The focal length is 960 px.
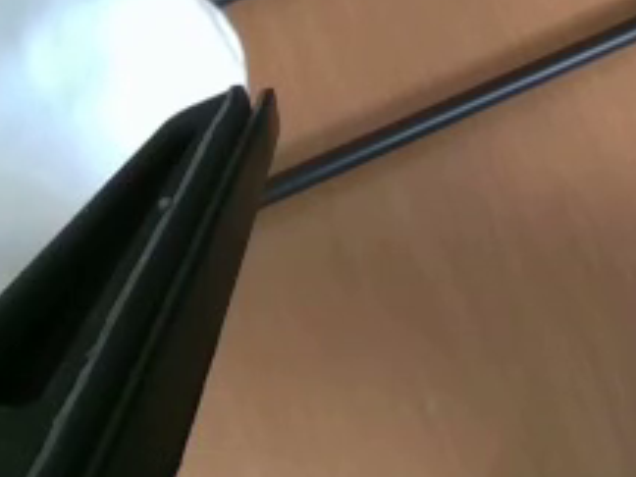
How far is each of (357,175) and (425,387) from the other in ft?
0.552

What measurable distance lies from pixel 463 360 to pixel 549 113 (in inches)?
7.88

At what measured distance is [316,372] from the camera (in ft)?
2.417

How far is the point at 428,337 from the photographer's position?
28.50 inches

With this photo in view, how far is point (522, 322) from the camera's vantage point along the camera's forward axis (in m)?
0.712

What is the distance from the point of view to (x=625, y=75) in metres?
0.725

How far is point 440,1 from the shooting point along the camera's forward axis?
0.765 metres

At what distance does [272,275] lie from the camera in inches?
29.72

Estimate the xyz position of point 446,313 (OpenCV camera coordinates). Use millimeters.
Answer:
(96, 56, 724)

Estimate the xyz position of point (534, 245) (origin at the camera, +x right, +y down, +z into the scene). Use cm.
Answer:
(16.2, 0.6, 71.9)

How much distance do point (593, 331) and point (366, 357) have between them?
168mm

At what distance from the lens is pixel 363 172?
75.4cm

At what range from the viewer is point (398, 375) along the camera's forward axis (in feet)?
2.376

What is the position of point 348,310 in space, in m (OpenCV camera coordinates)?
(0.026, 0.053, 0.739)

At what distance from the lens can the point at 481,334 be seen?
716 millimetres
